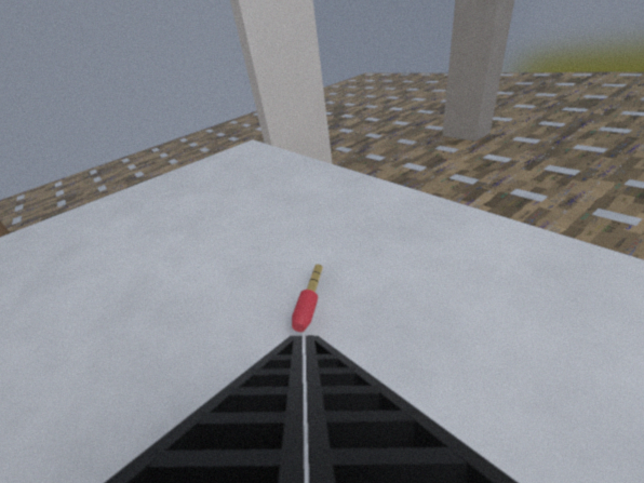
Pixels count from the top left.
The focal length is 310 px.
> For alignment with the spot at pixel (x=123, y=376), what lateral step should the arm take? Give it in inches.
Should be 4.2 inches left.
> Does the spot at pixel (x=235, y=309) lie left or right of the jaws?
Going by the photo, left.
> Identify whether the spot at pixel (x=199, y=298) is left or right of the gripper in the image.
Pretty sure it's left.
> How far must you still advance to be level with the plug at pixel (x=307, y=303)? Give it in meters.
Still 0.080 meters.
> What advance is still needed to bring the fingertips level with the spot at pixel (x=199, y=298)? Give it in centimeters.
It's 11.8 centimeters.
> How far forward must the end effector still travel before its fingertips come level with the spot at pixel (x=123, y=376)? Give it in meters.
It's 0.070 meters.
